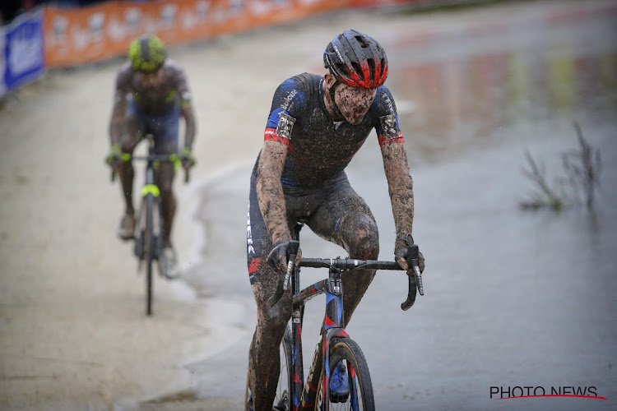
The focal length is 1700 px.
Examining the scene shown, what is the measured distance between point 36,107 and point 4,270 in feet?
57.6

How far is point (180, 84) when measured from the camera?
52.1 ft

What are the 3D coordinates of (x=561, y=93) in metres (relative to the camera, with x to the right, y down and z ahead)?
(4.66, -2.07, 31.30)

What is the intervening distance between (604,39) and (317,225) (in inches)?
1359

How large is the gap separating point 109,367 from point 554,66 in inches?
1026

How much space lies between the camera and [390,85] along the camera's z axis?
34.7 m

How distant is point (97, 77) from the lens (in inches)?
1577

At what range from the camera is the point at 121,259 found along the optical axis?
60.3 feet

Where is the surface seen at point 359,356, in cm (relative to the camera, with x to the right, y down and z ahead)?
(22, 63, 711)

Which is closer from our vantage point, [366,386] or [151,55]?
[366,386]

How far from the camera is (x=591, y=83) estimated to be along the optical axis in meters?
32.5

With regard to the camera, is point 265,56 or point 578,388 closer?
point 578,388

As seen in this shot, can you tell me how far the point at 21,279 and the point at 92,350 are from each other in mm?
4056

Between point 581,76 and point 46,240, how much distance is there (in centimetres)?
1705

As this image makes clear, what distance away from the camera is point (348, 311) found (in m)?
8.68

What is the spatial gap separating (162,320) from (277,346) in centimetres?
566

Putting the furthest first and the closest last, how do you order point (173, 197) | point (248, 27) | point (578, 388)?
point (248, 27) → point (173, 197) → point (578, 388)

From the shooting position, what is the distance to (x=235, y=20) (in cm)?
5125

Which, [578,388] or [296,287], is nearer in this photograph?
[296,287]

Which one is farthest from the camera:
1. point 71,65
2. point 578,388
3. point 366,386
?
point 71,65

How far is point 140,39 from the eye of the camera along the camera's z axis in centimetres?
1525

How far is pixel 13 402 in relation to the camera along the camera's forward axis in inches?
438

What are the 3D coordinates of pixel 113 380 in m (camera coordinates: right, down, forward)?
(-1.35, 1.21, 11.80)
